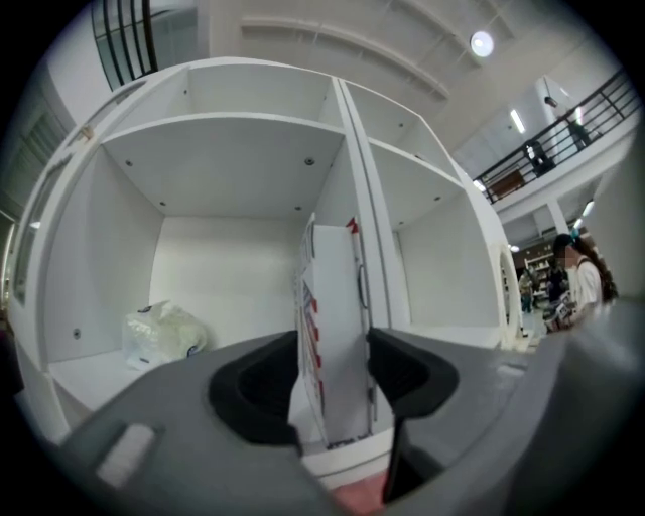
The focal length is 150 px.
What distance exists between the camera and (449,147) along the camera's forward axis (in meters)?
2.896

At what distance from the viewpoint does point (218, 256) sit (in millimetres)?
289

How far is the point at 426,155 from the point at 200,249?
2.038 feet

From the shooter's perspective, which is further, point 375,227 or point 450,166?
point 450,166

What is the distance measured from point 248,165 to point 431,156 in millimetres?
440

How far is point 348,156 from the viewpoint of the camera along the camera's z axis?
15.6 centimetres

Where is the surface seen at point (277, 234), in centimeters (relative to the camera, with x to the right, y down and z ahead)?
(-11.5, -5.2, 34.4)

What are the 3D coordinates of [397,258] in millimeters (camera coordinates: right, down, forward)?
(214, 6, 436)

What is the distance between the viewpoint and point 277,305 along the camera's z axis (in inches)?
11.85

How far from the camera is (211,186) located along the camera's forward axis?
0.728 ft

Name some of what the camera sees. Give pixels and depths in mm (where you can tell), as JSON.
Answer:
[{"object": "white book", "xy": [333, 334]}, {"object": "crumpled white bag", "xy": [166, 334]}, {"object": "white shelf", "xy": [233, 162], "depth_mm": 185}]

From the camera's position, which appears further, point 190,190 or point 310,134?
point 190,190

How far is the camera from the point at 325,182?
0.249m

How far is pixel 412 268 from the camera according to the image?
400mm

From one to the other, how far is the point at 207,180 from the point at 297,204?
0.582 ft

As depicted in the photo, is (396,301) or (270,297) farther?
(270,297)

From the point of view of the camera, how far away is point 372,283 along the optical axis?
0.116m

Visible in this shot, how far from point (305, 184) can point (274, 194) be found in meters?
0.064
